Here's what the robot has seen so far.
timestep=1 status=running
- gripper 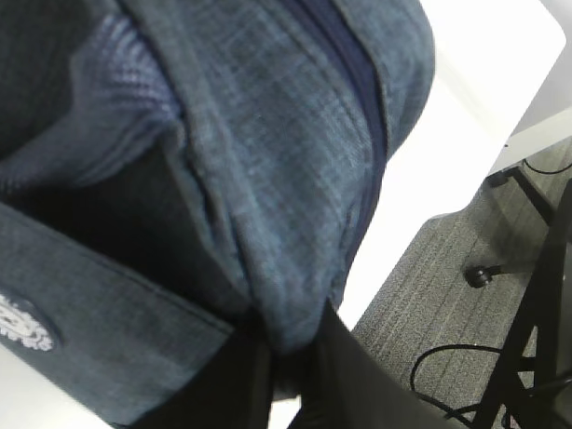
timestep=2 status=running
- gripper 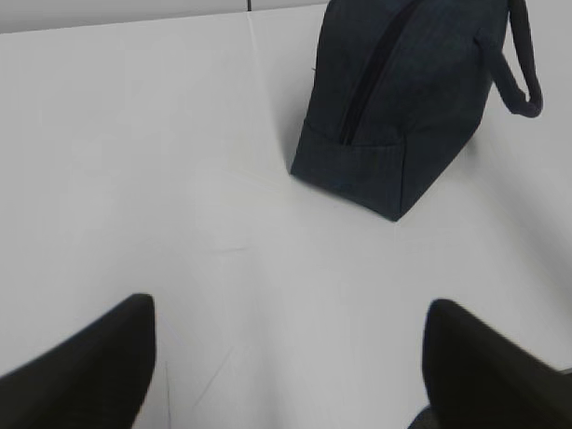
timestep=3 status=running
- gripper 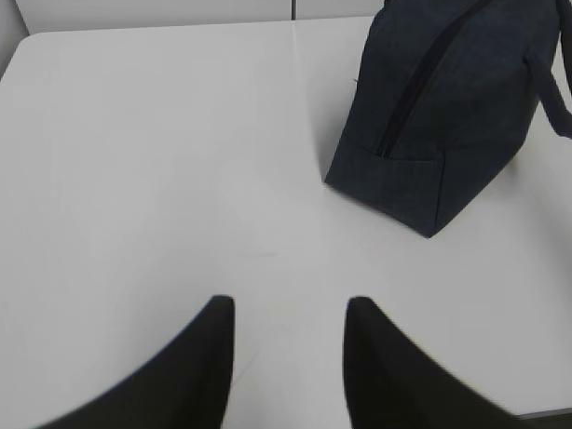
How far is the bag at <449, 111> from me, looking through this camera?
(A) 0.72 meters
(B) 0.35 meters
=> B
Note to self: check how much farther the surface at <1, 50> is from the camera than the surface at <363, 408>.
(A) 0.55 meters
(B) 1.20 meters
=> A
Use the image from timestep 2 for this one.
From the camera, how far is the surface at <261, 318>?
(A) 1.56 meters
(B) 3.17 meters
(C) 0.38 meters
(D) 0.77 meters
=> C
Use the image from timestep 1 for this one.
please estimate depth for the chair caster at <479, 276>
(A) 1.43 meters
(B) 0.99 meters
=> A
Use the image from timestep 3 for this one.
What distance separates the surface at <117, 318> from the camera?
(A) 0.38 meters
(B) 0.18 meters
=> A
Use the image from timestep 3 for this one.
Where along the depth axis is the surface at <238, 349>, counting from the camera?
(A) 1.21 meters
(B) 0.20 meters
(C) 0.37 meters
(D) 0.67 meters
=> C
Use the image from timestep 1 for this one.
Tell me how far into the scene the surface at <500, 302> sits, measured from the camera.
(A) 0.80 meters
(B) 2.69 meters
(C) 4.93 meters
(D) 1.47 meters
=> D
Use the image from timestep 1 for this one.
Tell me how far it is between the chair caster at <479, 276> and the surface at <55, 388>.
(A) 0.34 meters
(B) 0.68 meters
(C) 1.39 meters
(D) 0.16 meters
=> C
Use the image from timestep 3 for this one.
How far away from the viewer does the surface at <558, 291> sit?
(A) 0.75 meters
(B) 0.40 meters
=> B
